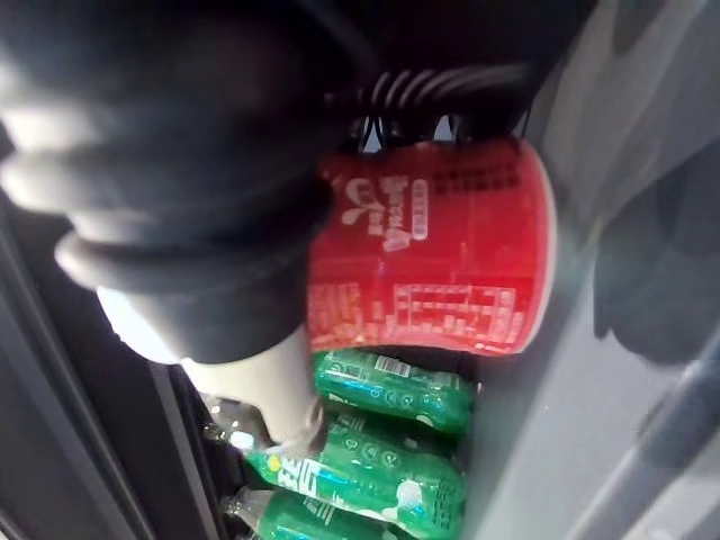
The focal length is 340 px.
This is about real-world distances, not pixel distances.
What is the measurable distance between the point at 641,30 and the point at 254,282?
5.47 inches

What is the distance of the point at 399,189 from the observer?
3.14 inches

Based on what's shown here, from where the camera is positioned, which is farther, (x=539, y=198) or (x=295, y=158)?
(x=539, y=198)

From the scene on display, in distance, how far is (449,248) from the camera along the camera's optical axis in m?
0.078

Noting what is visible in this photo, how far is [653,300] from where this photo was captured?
0.086 metres

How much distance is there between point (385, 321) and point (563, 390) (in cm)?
9.1

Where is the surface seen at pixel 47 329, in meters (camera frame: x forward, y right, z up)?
(0.286, -0.257, -0.038)

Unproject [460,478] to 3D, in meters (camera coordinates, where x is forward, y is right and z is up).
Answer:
(0.267, 0.087, -0.154)

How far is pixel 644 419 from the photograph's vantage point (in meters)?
0.085

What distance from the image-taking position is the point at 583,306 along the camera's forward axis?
122 millimetres

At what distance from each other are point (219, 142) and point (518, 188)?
0.208 feet

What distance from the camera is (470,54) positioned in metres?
0.063

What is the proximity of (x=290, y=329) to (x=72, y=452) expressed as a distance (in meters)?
0.415

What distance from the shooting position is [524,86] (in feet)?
0.228

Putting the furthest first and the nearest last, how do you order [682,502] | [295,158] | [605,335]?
[605,335] > [682,502] > [295,158]

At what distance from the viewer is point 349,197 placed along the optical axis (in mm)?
80

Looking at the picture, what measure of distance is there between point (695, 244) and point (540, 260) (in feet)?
0.117

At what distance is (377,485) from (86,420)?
0.296 meters

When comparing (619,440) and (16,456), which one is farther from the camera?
(16,456)

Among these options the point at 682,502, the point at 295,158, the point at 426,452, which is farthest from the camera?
the point at 426,452

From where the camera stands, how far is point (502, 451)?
0.192 metres

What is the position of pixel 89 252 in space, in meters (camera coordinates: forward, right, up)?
(0.051, -0.039, 0.005)
